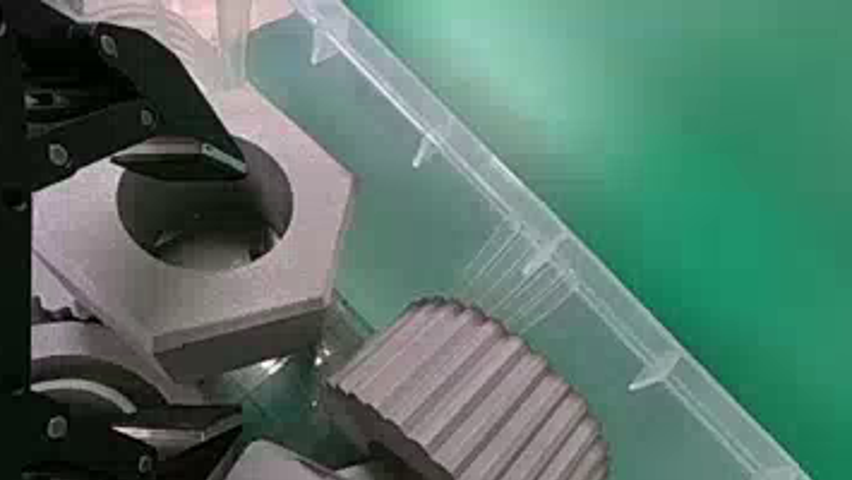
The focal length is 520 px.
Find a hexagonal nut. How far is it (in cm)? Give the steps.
Position in the image: (217, 320)
Edges: (94, 312), (347, 171)
Apparent span = sqrt((347 - 94)**2 + (312 - 171)**2) = 290 px
Physical span ~ 8.6 cm
Depth = focal length * physical span / apparent span = 520 * 8.6 / 290 = 15.4 cm
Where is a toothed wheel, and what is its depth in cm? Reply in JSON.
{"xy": [447, 394], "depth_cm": 15.7}
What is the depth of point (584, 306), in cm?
15.2
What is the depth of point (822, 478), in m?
0.324
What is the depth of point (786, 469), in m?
0.147
